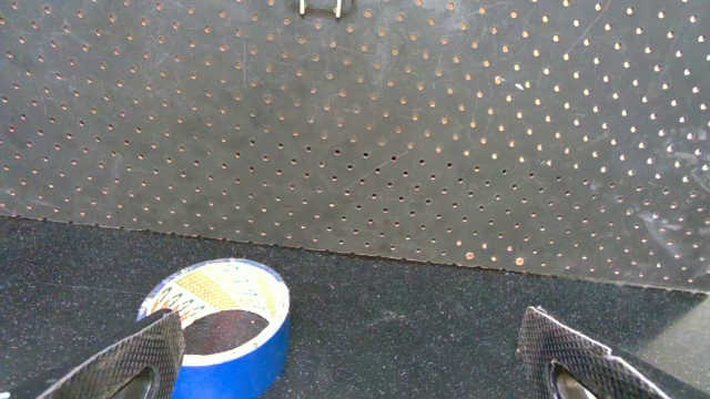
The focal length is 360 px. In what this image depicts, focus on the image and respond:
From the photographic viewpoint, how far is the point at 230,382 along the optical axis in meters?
0.204

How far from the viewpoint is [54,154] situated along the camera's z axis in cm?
34.0

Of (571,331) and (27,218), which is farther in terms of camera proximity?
(27,218)

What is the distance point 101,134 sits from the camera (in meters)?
0.333

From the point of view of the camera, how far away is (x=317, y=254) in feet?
1.203

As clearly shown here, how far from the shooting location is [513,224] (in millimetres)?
360

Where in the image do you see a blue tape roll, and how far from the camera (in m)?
[219,325], 0.276 m

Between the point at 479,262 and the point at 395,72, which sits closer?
the point at 395,72

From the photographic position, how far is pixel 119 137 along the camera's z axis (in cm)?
33.4

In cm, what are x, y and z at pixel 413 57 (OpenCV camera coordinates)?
(5.1, -12.3, 30.6)

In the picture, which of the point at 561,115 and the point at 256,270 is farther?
the point at 561,115

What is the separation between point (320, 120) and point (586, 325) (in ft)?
0.983

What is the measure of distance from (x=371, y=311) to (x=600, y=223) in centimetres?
24.7

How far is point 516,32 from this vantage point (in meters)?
0.298

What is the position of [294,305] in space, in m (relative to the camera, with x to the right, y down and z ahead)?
(-0.049, 0.086, 0.304)

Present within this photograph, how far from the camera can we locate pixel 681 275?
0.378 meters

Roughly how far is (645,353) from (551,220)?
0.131 metres

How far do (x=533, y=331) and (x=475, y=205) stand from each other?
0.273 m
